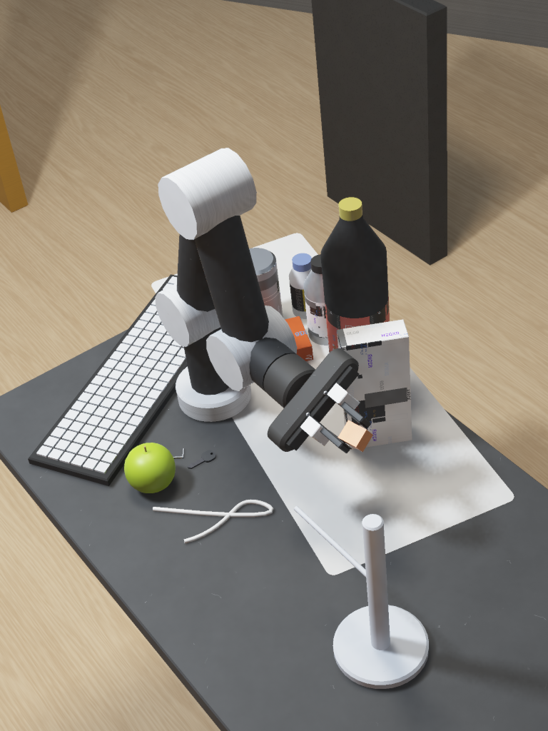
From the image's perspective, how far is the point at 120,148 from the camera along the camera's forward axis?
3710 millimetres

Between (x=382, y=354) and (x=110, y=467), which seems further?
(x=110, y=467)

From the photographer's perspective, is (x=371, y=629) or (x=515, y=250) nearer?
(x=371, y=629)

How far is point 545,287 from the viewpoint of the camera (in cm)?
303.7

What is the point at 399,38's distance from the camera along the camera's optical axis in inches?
110.07

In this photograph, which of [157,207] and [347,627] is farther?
[157,207]

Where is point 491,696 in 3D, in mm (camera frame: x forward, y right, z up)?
(1386, 245, -374)

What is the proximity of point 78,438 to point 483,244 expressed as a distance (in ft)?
5.65

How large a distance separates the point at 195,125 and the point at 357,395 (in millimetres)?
2304

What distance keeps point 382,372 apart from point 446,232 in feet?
5.18

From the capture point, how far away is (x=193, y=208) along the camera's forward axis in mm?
1430

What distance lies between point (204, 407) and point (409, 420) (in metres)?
0.29

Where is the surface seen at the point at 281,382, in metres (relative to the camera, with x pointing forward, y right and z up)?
(1.522, 0.009, -0.021)

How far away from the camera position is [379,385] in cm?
161.3

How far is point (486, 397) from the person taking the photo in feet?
9.10

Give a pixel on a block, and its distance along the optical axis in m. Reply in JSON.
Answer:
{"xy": [355, 435], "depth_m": 1.458}

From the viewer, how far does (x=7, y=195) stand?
3.47 metres

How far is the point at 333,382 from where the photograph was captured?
1.50m
